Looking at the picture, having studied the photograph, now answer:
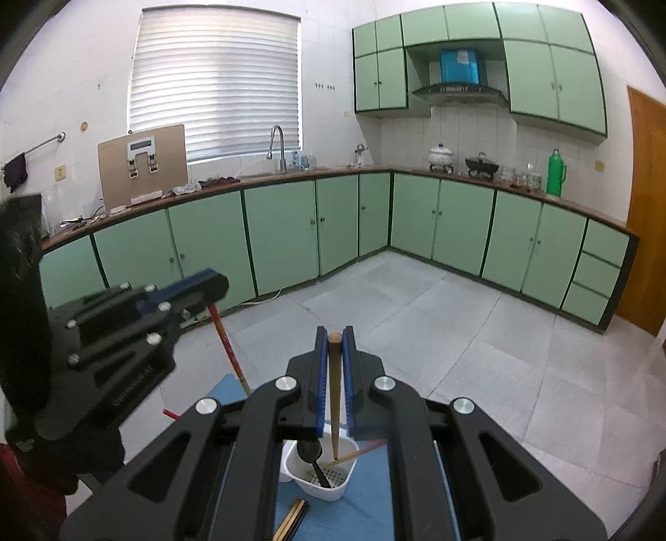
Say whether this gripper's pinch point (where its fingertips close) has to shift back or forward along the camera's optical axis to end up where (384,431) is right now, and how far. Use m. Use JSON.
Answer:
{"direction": "back", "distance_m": 0.063}

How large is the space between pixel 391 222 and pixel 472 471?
2.38 meters

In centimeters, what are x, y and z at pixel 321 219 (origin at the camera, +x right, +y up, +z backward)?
(-8.5, 35.8, -172.2)

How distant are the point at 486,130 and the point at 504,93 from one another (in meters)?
0.43

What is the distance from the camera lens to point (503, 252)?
5.168ft

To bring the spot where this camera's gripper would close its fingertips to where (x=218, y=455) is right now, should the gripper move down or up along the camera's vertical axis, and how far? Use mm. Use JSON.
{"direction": "down", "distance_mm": 18}

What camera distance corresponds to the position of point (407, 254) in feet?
7.65

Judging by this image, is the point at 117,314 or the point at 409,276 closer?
the point at 117,314

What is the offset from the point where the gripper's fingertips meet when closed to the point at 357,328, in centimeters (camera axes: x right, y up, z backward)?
(12.8, -27.8, -126.4)

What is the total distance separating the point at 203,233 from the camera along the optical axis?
122.6cm

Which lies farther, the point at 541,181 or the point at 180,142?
the point at 541,181

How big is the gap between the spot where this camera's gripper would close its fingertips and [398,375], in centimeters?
108.7

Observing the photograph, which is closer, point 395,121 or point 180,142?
point 180,142

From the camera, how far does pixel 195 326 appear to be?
1.38 metres

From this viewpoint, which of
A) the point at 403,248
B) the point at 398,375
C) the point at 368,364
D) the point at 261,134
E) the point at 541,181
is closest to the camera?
the point at 368,364

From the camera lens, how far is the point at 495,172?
1.63 metres

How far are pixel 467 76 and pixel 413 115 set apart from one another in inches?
29.93

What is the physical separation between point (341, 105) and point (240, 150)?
3.737 ft

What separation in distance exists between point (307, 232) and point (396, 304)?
2.451ft

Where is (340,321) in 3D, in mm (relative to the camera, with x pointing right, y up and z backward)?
(36, -282, -1462)

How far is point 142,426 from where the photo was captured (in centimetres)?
72.1

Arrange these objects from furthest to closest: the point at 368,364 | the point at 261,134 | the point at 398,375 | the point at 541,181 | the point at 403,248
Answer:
the point at 403,248
the point at 261,134
the point at 541,181
the point at 398,375
the point at 368,364

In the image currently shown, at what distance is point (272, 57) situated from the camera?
148.9 cm

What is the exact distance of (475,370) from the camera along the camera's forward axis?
1049 millimetres

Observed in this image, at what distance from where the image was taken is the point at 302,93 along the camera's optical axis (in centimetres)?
181.1

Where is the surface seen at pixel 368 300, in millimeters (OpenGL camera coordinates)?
(224, -183, -1661)

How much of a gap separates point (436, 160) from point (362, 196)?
749mm
